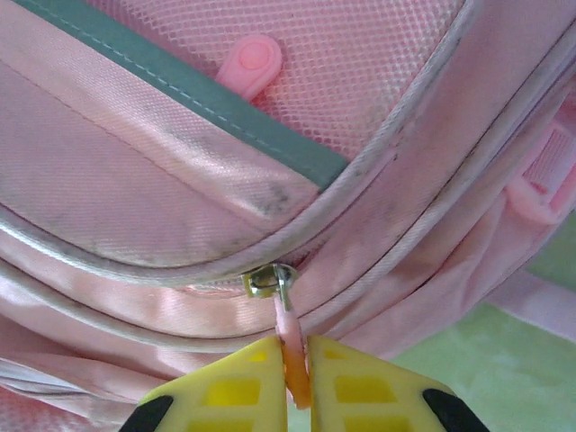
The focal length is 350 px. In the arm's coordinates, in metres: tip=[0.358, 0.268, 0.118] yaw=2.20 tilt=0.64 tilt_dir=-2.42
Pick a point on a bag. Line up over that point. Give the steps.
Bag: pixel (158, 242)
Where the gripper would land: (297, 353)
Gap right in the image: about -0.032 m
Gap up in the image: about 0.029 m
Image right, in the arm's axes = (cos(yaw), sin(yaw)) = (cos(2.20), sin(2.20)) = (-0.589, 0.808)
Image up, in the arm's axes = (-sin(yaw), cos(yaw)) = (-0.808, -0.589)
Move = gap right * image right + gap up * image up = -0.032 * (-0.589, 0.808) + 0.029 * (-0.808, -0.589) = (-0.005, -0.043) m
Target = tip + move = (0.358, 0.268) + (-0.005, -0.043) = (0.353, 0.225) m
Length of the move = sqrt((-0.005)^2 + (-0.043)^2) = 0.043 m
Lined up before the move (within 0.02 m)? 0.043 >= 0.02, so no
